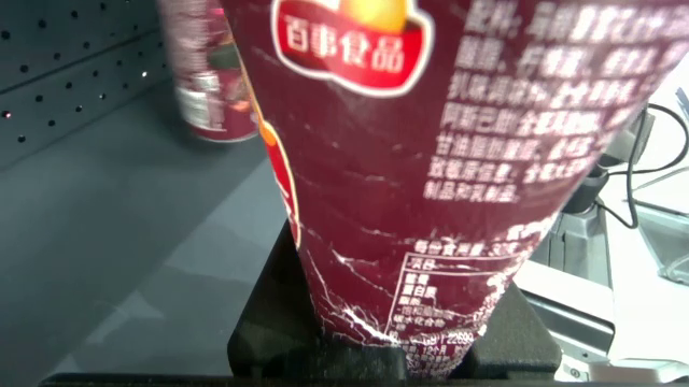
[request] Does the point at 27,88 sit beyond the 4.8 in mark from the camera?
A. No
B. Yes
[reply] B. Yes
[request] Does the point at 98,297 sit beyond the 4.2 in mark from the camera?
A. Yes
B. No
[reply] A. Yes
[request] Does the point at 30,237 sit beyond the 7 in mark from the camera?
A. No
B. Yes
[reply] B. Yes
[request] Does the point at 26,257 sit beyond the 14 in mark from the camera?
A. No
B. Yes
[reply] A. No
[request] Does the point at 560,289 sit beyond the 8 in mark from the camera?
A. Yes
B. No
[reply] A. Yes
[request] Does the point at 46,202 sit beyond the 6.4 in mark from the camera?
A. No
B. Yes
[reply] B. Yes
